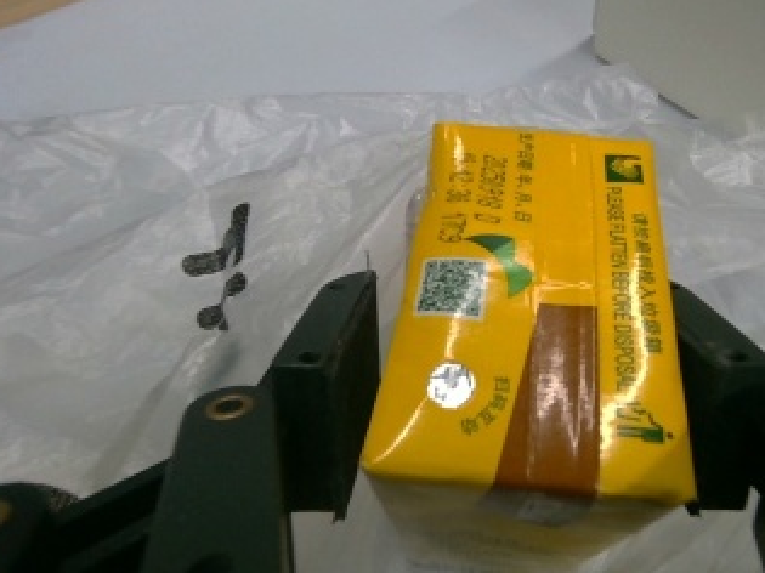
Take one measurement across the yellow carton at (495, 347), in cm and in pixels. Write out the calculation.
Physical size ~ 4.0 cm
Endpoints: (392, 347), (676, 347)
Size in pixels = 676 - 392 = 284 px
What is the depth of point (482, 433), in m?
0.068
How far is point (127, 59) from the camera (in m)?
0.289
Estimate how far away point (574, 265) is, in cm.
8.1
